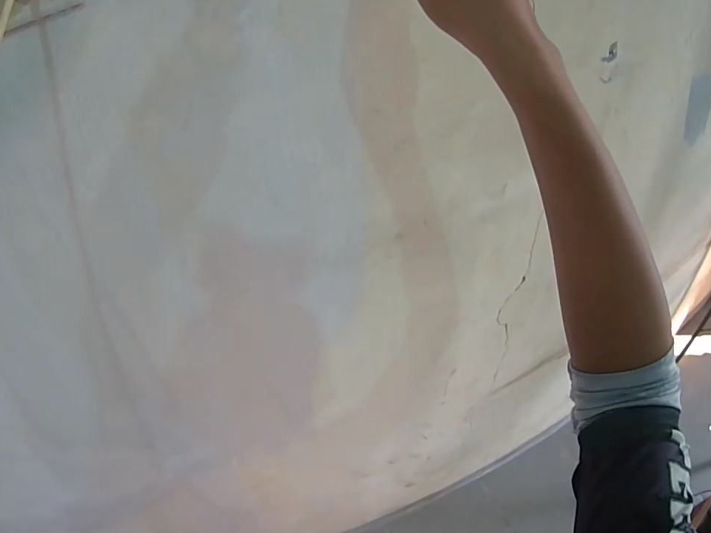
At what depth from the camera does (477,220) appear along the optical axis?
0.615 m

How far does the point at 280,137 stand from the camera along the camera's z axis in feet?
1.368

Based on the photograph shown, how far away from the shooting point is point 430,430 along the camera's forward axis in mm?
996

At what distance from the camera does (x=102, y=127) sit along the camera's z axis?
0.330 m

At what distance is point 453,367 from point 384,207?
0.439 meters

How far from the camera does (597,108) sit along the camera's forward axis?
60.5 cm

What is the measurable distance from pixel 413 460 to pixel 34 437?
870 mm

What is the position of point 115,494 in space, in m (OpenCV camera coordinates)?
(-0.413, 0.433, 0.675)

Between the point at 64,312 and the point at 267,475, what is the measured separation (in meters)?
0.531

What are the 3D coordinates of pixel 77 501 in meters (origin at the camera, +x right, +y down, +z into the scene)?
(-0.487, 0.459, 0.653)

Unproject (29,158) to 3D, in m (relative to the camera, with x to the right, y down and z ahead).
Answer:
(-0.276, -0.092, 0.310)

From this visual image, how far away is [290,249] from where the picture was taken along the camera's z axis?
1.639ft

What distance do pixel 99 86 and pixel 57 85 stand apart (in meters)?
0.036

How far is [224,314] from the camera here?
0.514 meters

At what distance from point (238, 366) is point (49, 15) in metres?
0.470

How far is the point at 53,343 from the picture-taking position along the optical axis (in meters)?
0.440

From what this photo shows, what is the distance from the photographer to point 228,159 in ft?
1.331

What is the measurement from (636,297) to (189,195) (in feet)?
1.260
